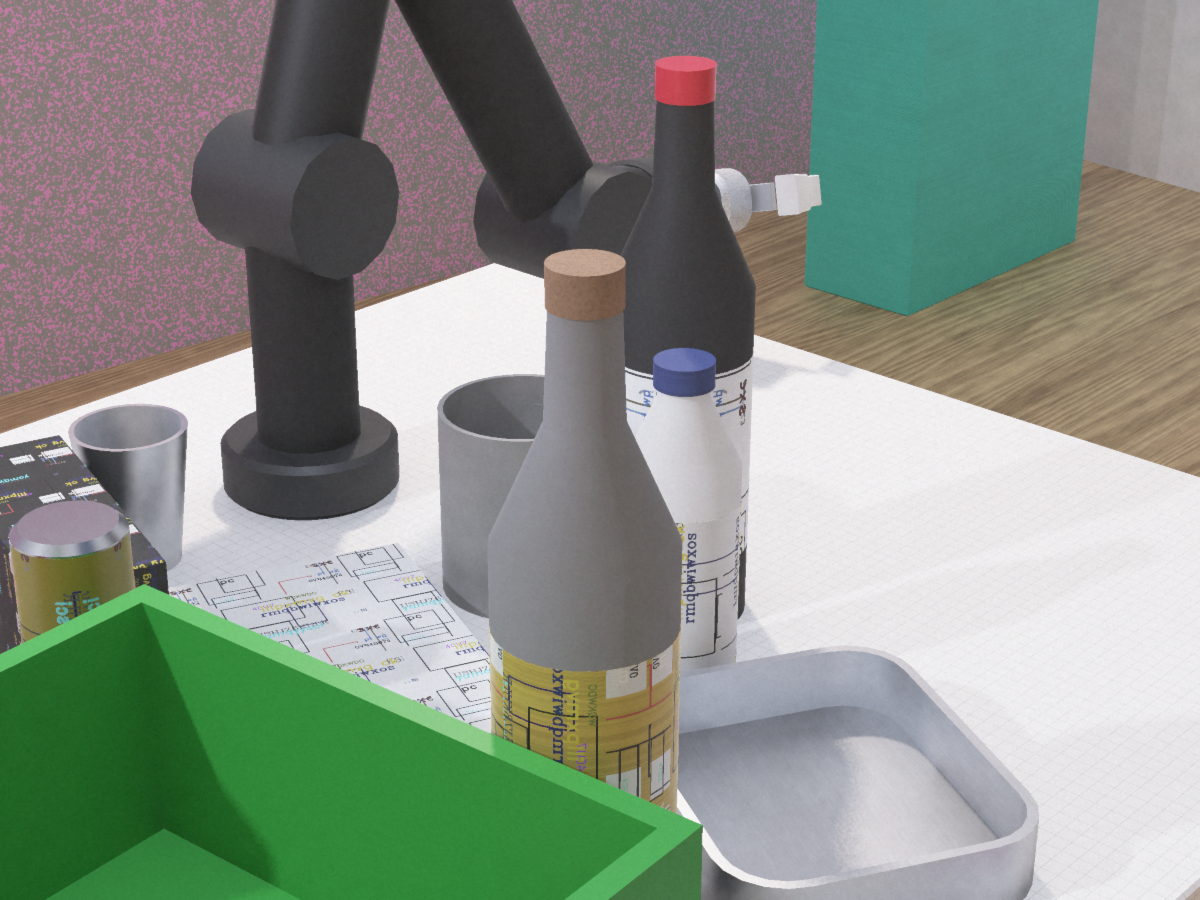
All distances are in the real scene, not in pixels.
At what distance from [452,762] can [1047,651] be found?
1.371 ft

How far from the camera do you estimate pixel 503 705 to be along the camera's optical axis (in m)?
0.841

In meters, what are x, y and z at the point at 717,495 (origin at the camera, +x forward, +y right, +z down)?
(1.025, 0.056, 0.022)

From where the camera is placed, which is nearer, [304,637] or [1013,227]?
[304,637]

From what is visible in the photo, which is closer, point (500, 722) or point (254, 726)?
point (500, 722)

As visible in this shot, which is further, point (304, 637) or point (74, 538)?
point (304, 637)

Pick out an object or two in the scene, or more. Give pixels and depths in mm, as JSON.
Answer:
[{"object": "bottle", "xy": [587, 561], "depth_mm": 800}, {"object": "tray", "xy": [845, 785], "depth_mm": 1009}]

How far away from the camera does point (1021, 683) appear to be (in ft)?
3.609

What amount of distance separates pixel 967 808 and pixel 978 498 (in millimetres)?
341

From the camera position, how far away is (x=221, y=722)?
0.920 meters

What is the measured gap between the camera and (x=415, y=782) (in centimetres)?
85.1

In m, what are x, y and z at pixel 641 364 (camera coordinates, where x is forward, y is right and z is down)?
(1.084, 0.021, -0.043)

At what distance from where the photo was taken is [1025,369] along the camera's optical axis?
3.794 meters

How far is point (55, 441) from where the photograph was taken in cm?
116.0

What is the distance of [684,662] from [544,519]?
0.273m

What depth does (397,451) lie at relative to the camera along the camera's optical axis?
1301 mm

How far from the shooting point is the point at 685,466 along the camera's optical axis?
101.9 cm

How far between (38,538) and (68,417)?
47.0 cm
